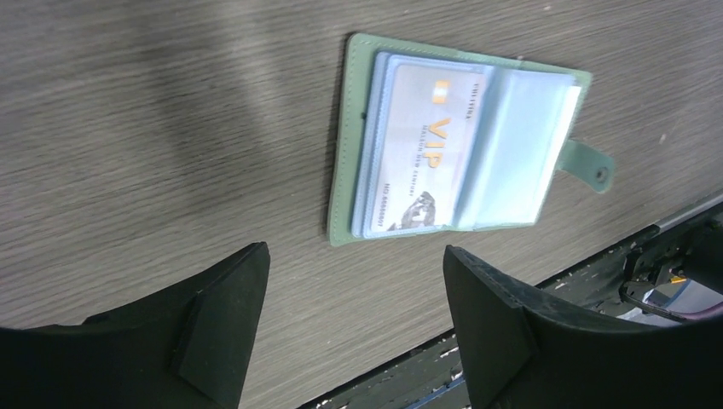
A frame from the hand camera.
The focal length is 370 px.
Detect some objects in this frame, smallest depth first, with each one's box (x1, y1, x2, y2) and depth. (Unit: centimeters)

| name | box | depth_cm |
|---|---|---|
| white VIP card | [365, 55, 493, 236] | 18.3 |
| green card holder | [327, 33, 615, 246] | 23.2 |

